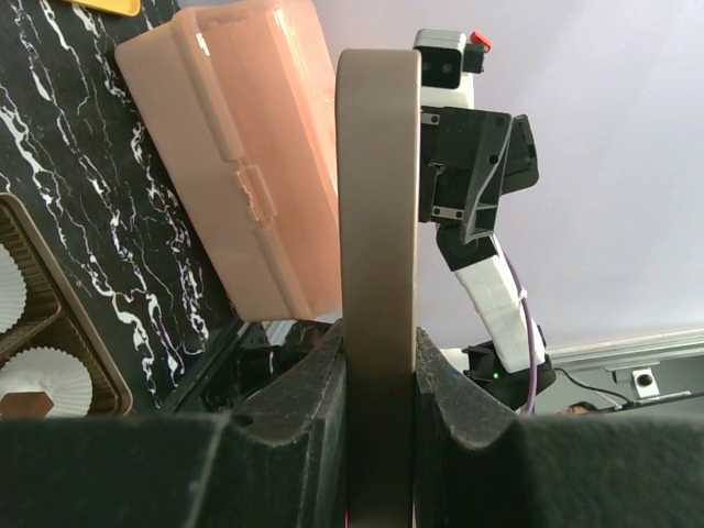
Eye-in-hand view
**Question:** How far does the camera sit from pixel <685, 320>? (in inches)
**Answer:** roughly 34.1in

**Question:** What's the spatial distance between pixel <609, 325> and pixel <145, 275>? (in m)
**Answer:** roughly 0.818m

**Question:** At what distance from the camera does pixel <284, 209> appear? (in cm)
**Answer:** roughly 62.1cm

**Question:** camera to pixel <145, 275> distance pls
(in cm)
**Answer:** roughly 56.0cm

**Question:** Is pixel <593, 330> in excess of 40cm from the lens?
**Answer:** yes

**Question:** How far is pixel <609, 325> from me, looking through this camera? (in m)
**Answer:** roughly 0.892m

